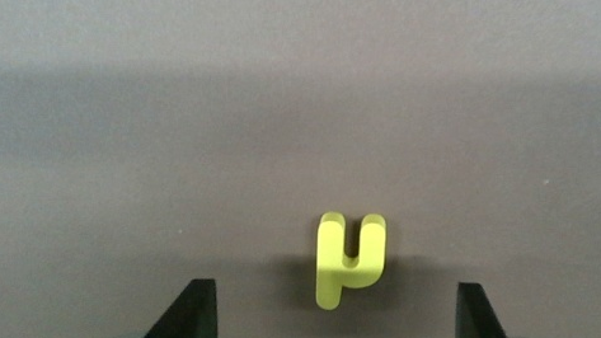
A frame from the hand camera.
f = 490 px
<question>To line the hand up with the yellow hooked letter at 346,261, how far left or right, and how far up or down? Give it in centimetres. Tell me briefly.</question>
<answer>Approximately 0.3 cm to the right and 1.5 cm up.</answer>
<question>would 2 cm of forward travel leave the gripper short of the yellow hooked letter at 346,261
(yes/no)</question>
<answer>no</answer>
